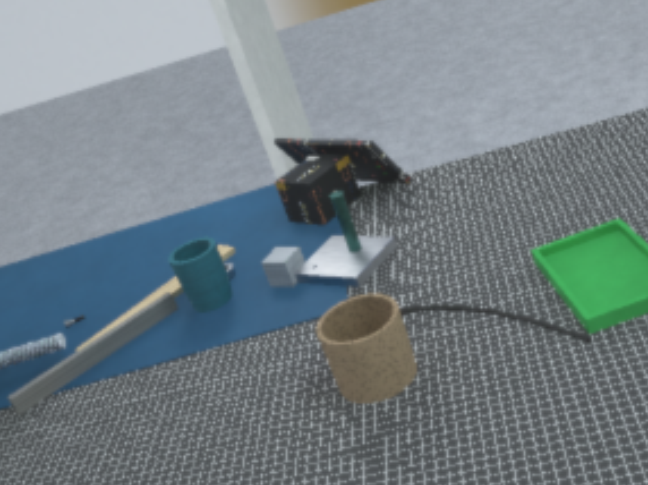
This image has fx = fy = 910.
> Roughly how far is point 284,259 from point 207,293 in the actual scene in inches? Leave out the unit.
3.2
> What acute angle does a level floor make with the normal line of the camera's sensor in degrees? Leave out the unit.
26
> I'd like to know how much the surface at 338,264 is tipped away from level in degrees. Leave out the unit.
1
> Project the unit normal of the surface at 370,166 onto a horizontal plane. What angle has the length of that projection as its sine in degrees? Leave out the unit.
59
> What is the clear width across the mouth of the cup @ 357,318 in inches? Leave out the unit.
2.2
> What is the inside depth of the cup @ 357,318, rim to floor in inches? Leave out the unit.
1.8
